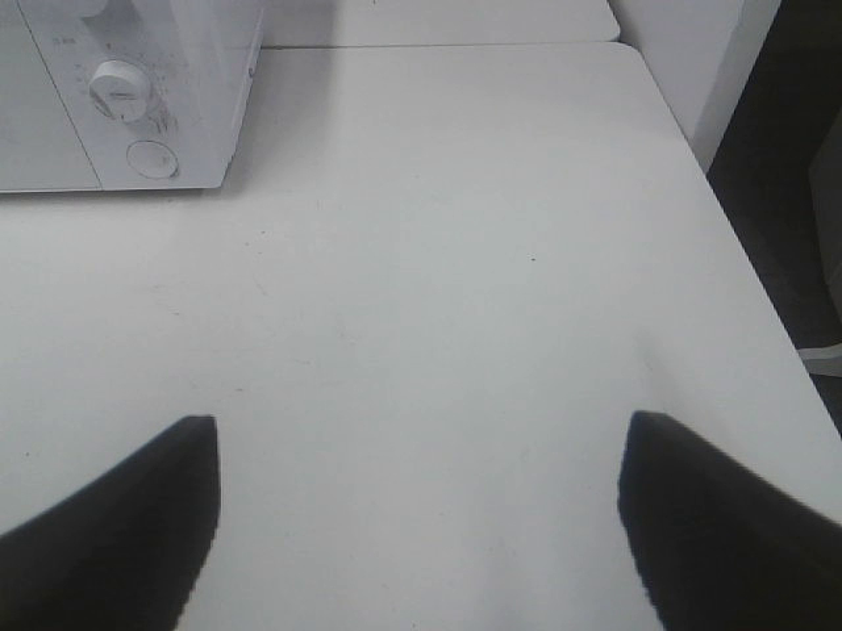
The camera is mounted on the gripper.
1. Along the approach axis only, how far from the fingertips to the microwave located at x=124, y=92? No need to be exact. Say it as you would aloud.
Thirty-six centimetres.
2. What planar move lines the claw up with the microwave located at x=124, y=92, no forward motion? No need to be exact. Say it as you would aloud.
Left nineteen centimetres, up four centimetres.
